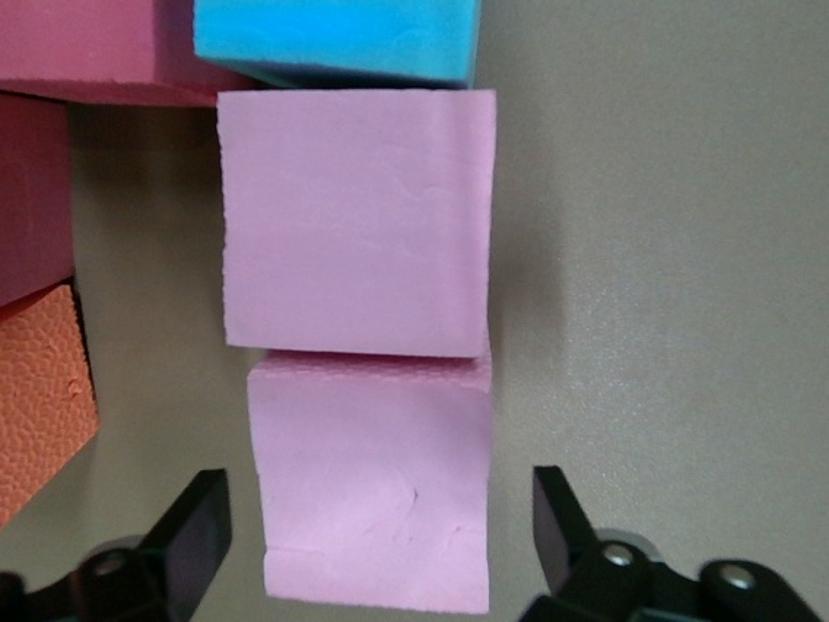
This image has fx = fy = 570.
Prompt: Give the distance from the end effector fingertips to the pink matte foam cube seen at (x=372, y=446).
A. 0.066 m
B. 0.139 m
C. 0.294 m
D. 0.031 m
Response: D

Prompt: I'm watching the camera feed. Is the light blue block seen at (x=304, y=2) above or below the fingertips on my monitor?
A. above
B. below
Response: A

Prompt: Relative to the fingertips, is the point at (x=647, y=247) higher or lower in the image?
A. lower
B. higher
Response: B

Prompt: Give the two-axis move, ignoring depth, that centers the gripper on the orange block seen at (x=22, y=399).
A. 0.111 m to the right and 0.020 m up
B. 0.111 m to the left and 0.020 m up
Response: B

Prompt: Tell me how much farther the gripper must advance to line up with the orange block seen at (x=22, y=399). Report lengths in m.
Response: 0.012 m

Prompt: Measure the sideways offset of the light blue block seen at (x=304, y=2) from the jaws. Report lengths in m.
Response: 0.014 m to the left

